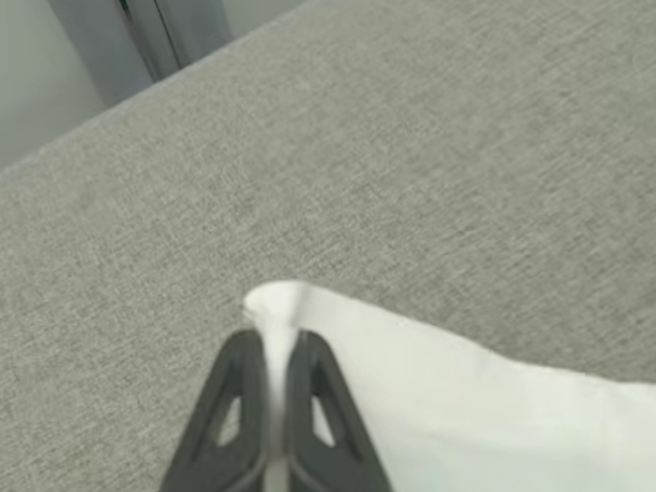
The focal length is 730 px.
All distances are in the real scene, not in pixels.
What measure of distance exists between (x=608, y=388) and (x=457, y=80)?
10.2 cm

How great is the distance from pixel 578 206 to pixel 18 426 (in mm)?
152

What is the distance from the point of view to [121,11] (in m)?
0.517

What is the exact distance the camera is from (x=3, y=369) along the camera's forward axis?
7.16 inches

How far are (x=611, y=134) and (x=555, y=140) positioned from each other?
14 mm

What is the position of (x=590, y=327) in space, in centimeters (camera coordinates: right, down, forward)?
(6.0, 1.9, 17.4)

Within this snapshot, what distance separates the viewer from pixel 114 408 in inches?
6.79

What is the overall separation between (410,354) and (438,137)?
3.17 inches

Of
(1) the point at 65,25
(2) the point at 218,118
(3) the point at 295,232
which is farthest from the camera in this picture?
(1) the point at 65,25

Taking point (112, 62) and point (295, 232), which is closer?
point (295, 232)

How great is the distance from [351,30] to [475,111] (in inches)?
2.22

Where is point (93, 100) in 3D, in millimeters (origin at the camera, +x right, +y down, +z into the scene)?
(-187, -116, 570)

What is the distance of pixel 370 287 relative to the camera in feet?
0.608

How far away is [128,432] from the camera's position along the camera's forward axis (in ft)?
0.554

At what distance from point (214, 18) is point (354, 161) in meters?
0.390

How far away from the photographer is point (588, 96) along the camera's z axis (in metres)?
0.211

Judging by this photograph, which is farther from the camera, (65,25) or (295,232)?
(65,25)

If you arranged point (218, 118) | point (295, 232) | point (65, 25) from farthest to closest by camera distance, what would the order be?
point (65, 25) → point (218, 118) → point (295, 232)

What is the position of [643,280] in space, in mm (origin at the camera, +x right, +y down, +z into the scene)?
(74, 9, 179)

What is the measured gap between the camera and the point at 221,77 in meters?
0.244

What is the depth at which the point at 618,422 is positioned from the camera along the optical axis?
0.153 metres

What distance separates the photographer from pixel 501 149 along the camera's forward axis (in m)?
0.205
